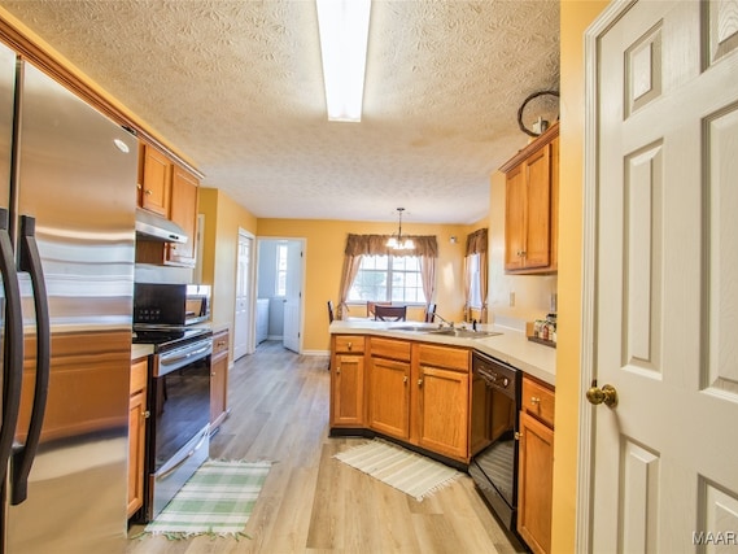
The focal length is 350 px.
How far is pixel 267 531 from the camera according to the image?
5.61ft

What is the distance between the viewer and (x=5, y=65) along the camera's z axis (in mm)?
744

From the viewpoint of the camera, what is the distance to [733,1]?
2.41 ft

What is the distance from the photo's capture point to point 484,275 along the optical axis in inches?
216

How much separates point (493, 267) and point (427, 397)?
168 centimetres

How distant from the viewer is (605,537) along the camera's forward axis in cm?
104

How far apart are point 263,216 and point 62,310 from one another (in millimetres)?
5490

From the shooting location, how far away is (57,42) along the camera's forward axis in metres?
1.72

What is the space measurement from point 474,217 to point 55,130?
223 inches

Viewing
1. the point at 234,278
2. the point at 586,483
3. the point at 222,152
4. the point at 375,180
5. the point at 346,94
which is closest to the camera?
the point at 586,483

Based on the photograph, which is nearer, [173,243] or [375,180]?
[173,243]

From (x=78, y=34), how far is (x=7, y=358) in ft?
5.92

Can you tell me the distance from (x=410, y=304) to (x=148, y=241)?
4.69 m

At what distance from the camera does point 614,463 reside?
1.01 metres

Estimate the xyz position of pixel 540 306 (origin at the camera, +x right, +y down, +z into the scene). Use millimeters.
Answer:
(1280, 222, 2630)

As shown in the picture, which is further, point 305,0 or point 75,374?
point 305,0

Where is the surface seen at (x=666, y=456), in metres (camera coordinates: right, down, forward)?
(0.71, 0.43, 0.85)

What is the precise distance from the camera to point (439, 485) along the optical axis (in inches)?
85.5

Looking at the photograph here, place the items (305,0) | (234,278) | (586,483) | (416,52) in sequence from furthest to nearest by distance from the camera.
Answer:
(234,278) > (416,52) > (305,0) > (586,483)

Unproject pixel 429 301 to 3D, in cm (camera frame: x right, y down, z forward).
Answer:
(112, 45, 642)

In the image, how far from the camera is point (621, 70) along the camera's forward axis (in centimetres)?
104

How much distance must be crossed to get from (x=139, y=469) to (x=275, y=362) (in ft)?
12.6

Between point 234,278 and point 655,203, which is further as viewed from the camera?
point 234,278
